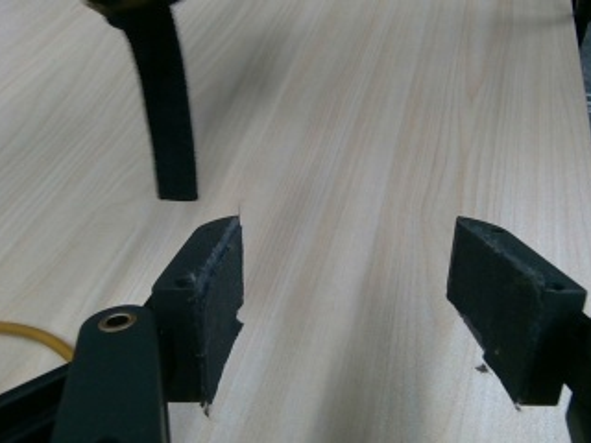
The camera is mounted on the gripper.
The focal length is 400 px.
Of the two, point (189, 222) and point (85, 32), the farther is point (85, 32).
The range from the camera to point (189, 202) is 22 centimetres.
In camera coordinates, point (104, 231) has a depth of 22 centimetres.
Of point (468, 351) and point (385, 255), the camera is closer to point (468, 351).
The scene depth at point (543, 325) is 7 centimetres.
The distance from point (385, 255) to point (85, 32) is 33 centimetres.
Between point (468, 351) and point (189, 202), the distance is 16 centimetres.
